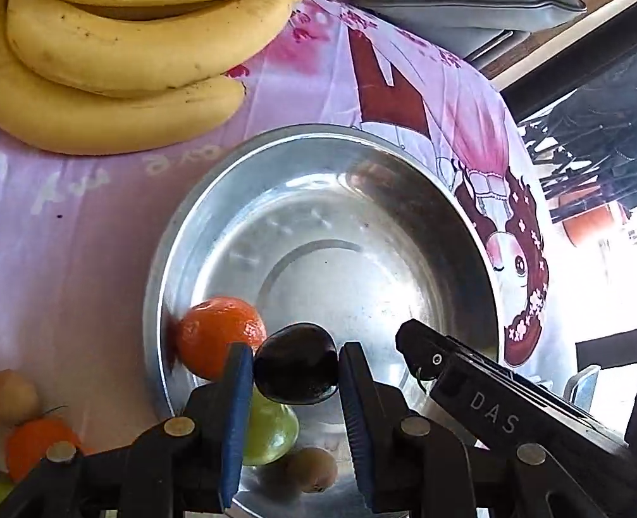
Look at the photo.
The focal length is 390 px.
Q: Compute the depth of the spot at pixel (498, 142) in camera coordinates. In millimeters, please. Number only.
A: 395
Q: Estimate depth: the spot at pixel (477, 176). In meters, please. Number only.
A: 0.354
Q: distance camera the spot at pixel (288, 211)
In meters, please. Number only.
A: 0.228
